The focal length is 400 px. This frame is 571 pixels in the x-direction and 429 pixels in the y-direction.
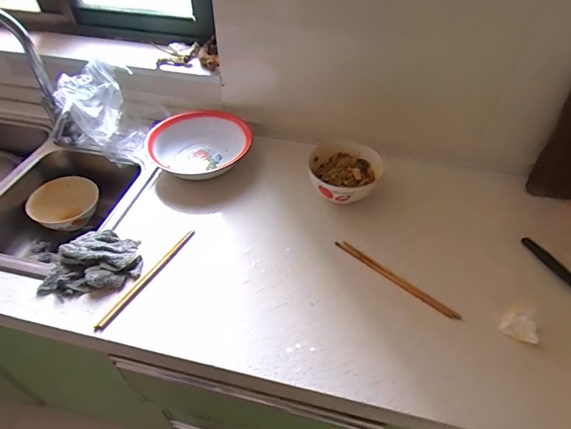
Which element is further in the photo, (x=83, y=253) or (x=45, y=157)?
(x=45, y=157)

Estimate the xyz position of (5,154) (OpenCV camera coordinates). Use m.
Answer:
(-0.712, -0.153, 1.008)

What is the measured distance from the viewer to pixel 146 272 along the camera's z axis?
0.693 metres

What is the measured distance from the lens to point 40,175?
0.884 metres

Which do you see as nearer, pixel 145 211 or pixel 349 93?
pixel 145 211

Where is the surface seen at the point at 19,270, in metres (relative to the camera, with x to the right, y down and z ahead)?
(-0.452, 0.095, 0.674)

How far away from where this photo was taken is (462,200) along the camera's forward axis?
813 mm

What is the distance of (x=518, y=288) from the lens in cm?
68.4

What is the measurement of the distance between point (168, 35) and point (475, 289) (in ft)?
2.998

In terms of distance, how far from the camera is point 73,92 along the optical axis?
2.702ft

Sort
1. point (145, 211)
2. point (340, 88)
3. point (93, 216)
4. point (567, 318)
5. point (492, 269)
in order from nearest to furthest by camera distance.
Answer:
point (567, 318) → point (492, 269) → point (145, 211) → point (93, 216) → point (340, 88)

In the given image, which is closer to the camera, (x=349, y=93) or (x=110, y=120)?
(x=110, y=120)

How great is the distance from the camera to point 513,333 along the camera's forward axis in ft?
2.050

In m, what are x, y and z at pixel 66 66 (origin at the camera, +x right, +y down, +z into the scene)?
(-0.550, -0.370, 0.994)

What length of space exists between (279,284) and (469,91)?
0.823 meters

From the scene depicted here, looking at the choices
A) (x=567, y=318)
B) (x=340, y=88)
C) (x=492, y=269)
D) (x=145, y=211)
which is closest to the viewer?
(x=567, y=318)

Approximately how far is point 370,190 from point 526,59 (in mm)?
688

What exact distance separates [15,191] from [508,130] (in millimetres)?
1293

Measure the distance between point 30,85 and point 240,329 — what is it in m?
0.812

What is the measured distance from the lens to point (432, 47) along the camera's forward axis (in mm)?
1104

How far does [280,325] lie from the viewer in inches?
25.13

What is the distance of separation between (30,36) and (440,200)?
1.037m

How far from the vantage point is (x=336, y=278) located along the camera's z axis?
709mm
